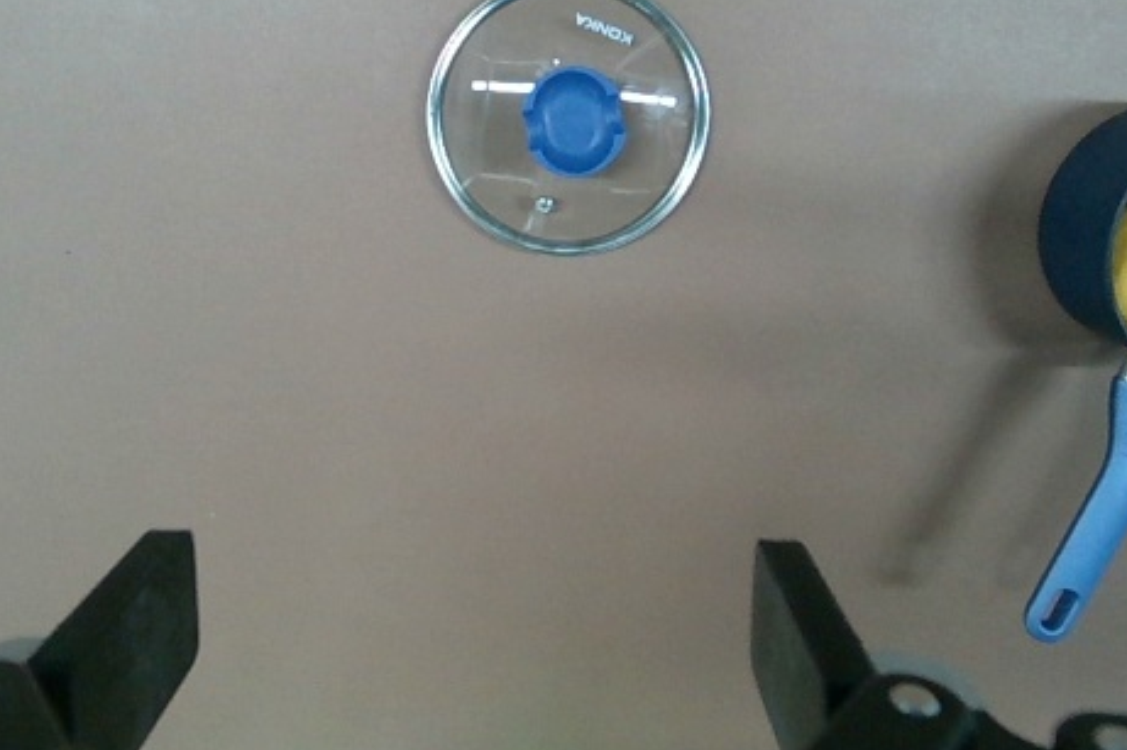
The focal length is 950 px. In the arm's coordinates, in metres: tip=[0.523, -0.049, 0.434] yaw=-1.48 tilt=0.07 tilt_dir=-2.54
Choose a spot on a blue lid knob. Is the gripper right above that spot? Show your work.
Blue lid knob: pixel (573, 120)
Going straight down, the gripper lands at: (494, 229)
Error right in the picture ≈ 0.045 m
Error up in the picture ≈ 0.068 m
Picture right, in the arm's axes = (cos(yaw), sin(yaw)) = (cos(-1.48), sin(-1.48)) = (0.091, -0.996)
Picture up, in the arm's axes = (-sin(yaw), cos(yaw)) = (0.996, 0.091)
Move = error right · picture right + error up · picture up = 0.045 · (0.091, -0.996) + 0.068 · (0.996, 0.091) = (0.072, -0.039) m
New position = tip + move = (0.523, -0.049) + (0.072, -0.039) = (0.595, -0.088) m
Distance to move = √(0.072² + (-0.039)²) = 0.082 m
Lined up (within 0.02 m)? 0.082 ≥ 0.02, so no
